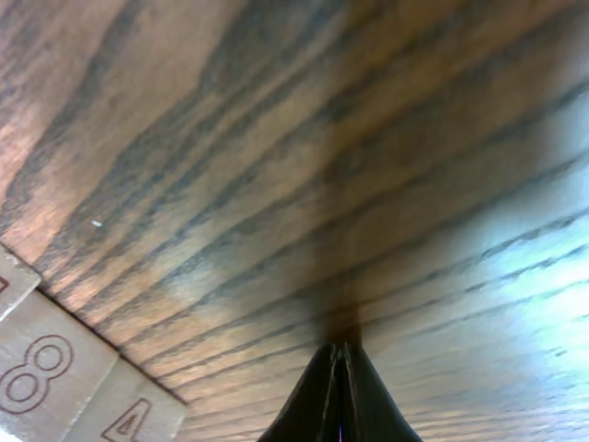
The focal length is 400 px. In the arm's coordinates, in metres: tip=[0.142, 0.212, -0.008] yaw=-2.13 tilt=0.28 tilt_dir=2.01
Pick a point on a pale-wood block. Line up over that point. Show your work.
Pale-wood block: pixel (134, 411)
Going straight down, the gripper lands at: (340, 353)
Offset right in the picture ≈ -0.058 m
Offset up in the picture ≈ -0.027 m
Picture right, in the arm's axes = (cos(yaw), sin(yaw)) = (cos(-2.13), sin(-2.13)) = (-0.531, -0.848)
Picture up, in the arm's axes = (-sin(yaw), cos(yaw)) = (0.848, -0.531)
Move = offset right × picture right + offset up × picture up = -0.058 × (-0.531, -0.848) + (-0.027) × (0.848, -0.531) = (0.008, 0.064) m
New position = tip + move = (0.142, 0.212) + (0.008, 0.064) = (0.150, 0.276) m
Distance to move = √(0.008² + 0.064²) = 0.064 m
Lined up to begin with (within 0.02 m)? 0.064 ≥ 0.02, so no
